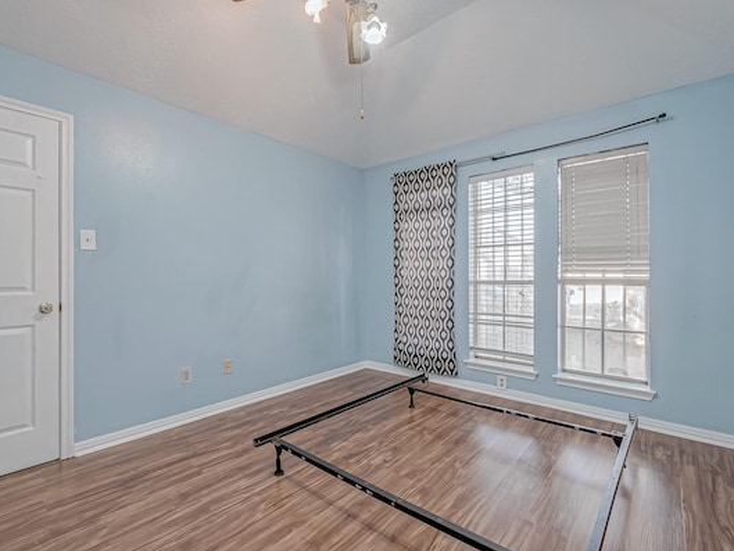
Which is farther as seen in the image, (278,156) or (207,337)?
(278,156)

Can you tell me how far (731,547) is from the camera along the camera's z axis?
5.61 ft

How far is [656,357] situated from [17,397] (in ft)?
15.0

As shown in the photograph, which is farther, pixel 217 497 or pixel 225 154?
pixel 225 154

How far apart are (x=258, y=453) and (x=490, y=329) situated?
2.58 meters

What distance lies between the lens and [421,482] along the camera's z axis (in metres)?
2.15

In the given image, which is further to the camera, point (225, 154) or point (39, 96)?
point (225, 154)

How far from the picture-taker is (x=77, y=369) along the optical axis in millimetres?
2408

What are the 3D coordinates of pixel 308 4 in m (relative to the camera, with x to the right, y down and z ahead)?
(-0.26, -1.18, 1.54)

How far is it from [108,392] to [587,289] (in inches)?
158

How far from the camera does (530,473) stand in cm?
227

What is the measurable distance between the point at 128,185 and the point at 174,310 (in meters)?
1.05

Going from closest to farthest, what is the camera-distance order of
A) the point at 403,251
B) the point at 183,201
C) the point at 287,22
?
the point at 287,22, the point at 183,201, the point at 403,251

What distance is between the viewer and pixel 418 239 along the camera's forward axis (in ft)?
14.0

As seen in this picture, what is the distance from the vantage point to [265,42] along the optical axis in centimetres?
262

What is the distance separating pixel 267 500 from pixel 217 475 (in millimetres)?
450

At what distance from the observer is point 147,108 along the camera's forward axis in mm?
2776

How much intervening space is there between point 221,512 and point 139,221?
215 cm

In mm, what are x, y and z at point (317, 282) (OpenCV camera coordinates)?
(-603, 79, 4209)

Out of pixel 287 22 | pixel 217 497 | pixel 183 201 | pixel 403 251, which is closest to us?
pixel 217 497

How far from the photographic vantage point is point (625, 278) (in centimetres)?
310

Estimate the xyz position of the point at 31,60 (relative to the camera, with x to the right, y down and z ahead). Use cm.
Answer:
(-219, -140, 222)

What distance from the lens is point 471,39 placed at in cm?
275
